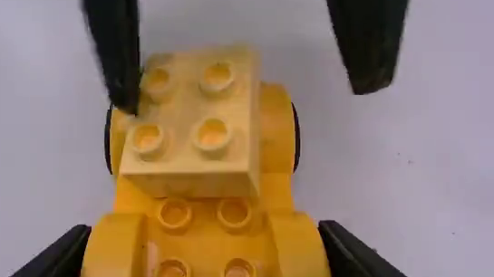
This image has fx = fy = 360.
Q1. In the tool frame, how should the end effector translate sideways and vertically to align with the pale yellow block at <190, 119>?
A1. It's 4 mm to the left and 31 mm up in the gripper's frame.

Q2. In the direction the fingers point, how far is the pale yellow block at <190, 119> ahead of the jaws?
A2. Around 12 mm to go.

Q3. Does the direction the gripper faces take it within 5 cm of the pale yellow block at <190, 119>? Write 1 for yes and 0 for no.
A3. 1

